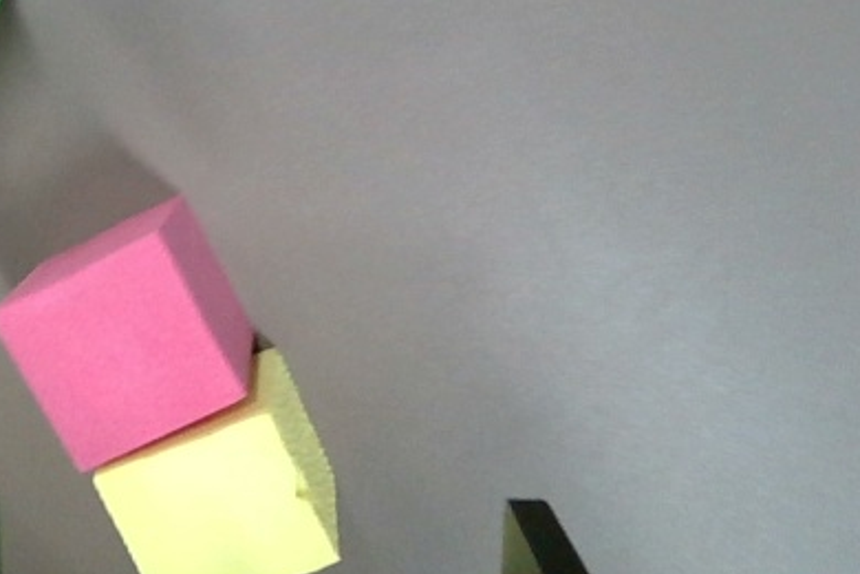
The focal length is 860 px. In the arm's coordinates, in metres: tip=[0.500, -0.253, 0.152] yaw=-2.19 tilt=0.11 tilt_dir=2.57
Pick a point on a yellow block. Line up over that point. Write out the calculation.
Yellow block: at (223, 513)
Where the gripper would land: (276, 304)
Offset right in the picture ≈ -0.016 m
Offset up in the picture ≈ -0.053 m
Picture right, in the arm's axes = (cos(yaw), sin(yaw)) = (cos(-2.19), sin(-2.19)) = (-0.580, -0.814)
Picture up, in the arm's axes = (-sin(yaw), cos(yaw)) = (0.814, -0.580)
Move = offset right × picture right + offset up × picture up = -0.016 × (-0.580, -0.814) + (-0.053) × (0.814, -0.580) = (-0.034, 0.044) m
Goal = tip + move = (0.500, -0.253) + (-0.034, 0.044) = (0.466, -0.209) m
Length of the move = √((-0.034)² + 0.044²) = 0.056 m
Lined up before moving (within 0.02 m)? 0.056 ≥ 0.02, so no
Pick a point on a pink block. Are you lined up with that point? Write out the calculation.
Pink block: at (126, 332)
Where the gripper would land: (276, 304)
Offset right in the picture ≈ -0.044 m
Offset up in the picture ≈ 0.009 m (as if seen from straight overhead; perspective puts the point's pixel below the landing spot)
Picture right, in the arm's axes = (cos(yaw), sin(yaw)) = (cos(-2.19), sin(-2.19)) = (-0.580, -0.814)
Picture up, in the arm's axes = (-sin(yaw), cos(yaw)) = (0.814, -0.580)
Move = offset right × picture right + offset up × picture up = -0.044 × (-0.580, -0.814) + 0.009 × (0.814, -0.580) = (0.033, 0.031) m
Goal = tip + move = (0.500, -0.253) + (0.033, 0.031) = (0.533, -0.222) m
Length of the move = √(0.033² + 0.031²) = 0.045 m
Lined up (within 0.02 m)? 0.045 ≥ 0.02, so no
